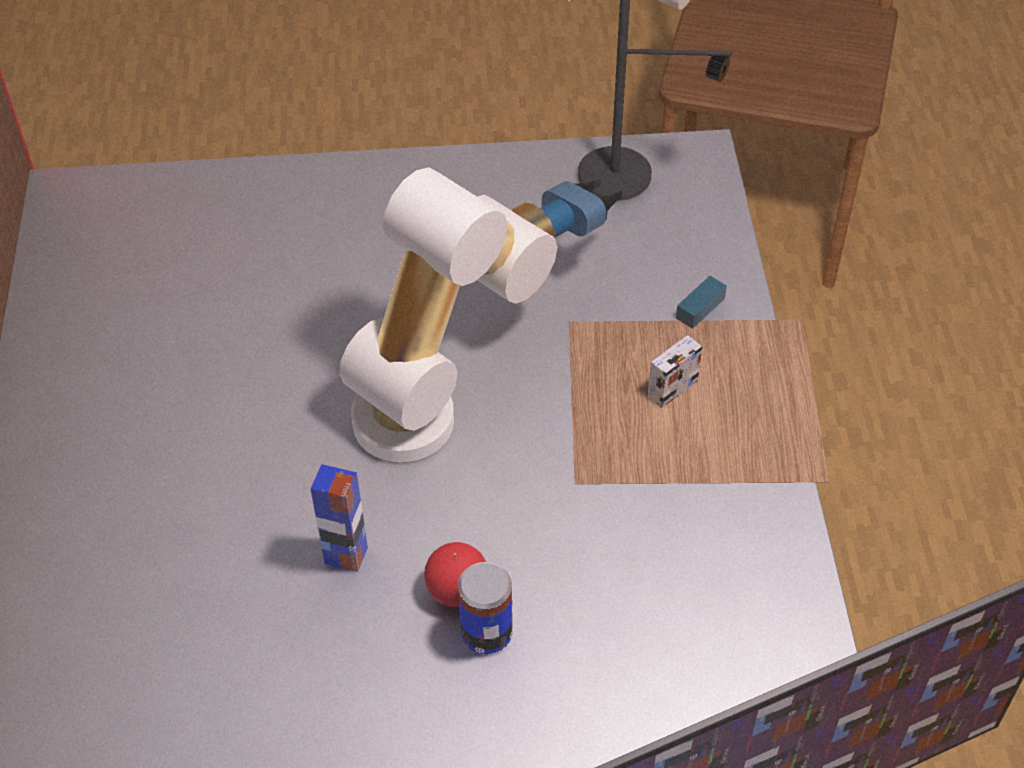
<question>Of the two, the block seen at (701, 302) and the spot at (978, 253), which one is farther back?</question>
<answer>the spot at (978, 253)</answer>
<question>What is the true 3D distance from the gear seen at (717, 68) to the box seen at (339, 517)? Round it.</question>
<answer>~85 centimeters</answer>
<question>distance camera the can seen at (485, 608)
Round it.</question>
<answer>~187 centimeters</answer>
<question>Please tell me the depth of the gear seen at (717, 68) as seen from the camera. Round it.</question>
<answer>~222 centimeters</answer>
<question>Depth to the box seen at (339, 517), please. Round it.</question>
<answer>~195 centimeters</answer>
